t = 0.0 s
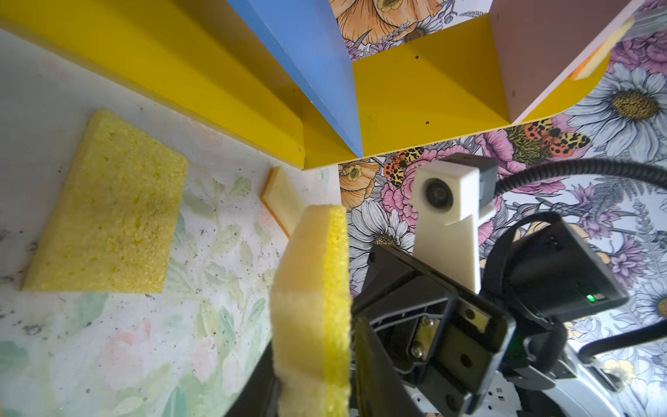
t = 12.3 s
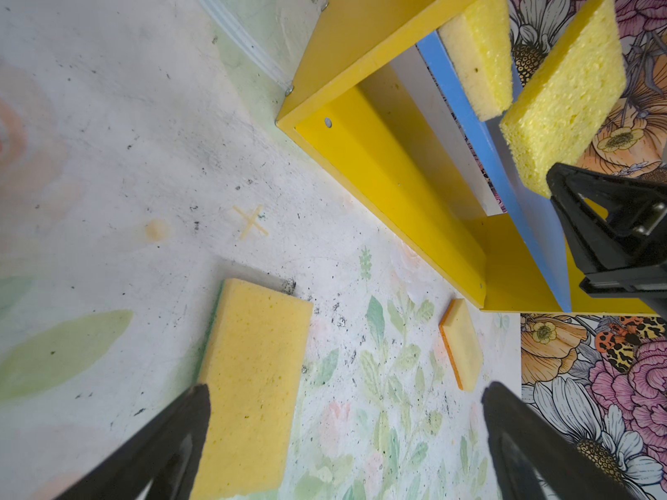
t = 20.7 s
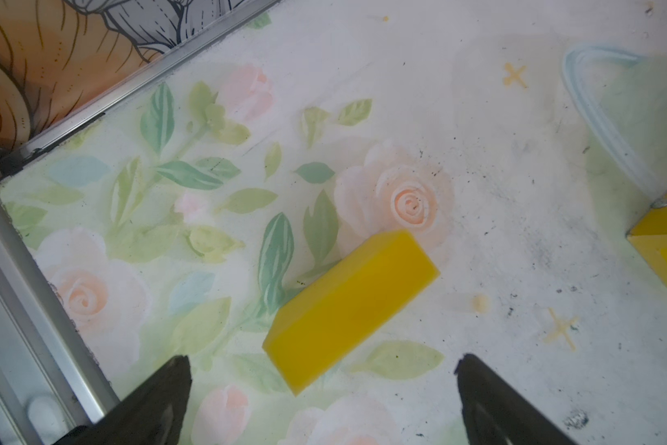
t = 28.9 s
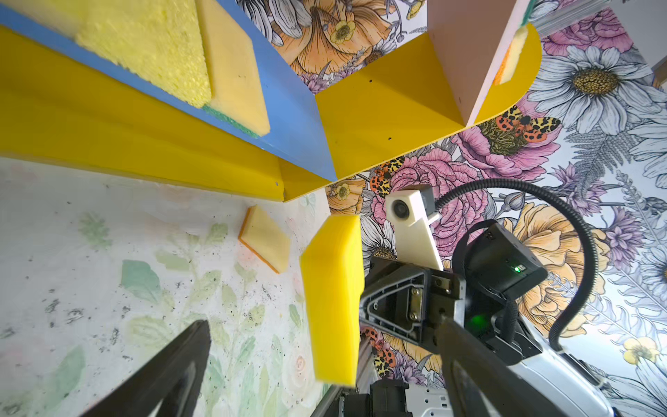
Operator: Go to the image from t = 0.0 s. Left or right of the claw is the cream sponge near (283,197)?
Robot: Relative to the end effector, the cream sponge near (283,197) falls on the left.
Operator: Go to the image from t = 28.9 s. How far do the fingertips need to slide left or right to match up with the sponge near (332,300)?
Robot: The lateral offset of the sponge near (332,300) from the gripper fingertips is 0.005 metres to the right.
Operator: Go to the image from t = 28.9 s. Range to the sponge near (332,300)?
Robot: The estimated depth of the sponge near (332,300) from the camera is 0.135 metres.
